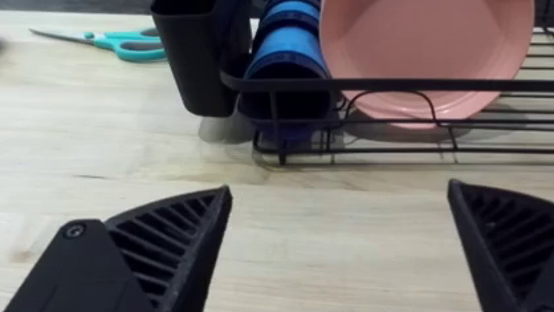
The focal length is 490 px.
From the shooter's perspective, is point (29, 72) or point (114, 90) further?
point (29, 72)

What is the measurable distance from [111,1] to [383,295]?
3.00 metres

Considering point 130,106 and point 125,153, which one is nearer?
point 125,153

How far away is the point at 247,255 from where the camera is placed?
35.7 cm

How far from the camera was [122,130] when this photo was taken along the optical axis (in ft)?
1.59

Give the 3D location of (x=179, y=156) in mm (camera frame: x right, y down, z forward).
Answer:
(-86, 0, 450)

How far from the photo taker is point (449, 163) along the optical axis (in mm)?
412

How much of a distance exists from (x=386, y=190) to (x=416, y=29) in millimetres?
139

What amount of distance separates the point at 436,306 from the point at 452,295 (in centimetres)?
1.4

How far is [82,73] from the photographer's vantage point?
1.879 feet

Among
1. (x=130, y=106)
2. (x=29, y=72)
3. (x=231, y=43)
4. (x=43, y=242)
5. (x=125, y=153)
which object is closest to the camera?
(x=43, y=242)

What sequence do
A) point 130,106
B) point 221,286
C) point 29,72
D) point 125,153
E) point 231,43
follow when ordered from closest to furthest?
point 221,286
point 231,43
point 125,153
point 130,106
point 29,72

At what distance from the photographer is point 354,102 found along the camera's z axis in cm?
41.5

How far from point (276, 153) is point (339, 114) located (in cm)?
7.3

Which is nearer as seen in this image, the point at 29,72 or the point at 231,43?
the point at 231,43

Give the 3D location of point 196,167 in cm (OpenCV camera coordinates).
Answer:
(-6.9, 1.0, 43.5)

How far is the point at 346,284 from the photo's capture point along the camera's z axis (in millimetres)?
330

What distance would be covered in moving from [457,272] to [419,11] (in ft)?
0.70

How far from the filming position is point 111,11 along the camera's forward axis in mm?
2857

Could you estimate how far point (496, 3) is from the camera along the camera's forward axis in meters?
0.38

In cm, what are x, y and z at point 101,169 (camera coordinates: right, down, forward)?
(-15.2, 1.1, 44.4)

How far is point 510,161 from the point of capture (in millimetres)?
407

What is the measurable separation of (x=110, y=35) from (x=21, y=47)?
11.3 centimetres
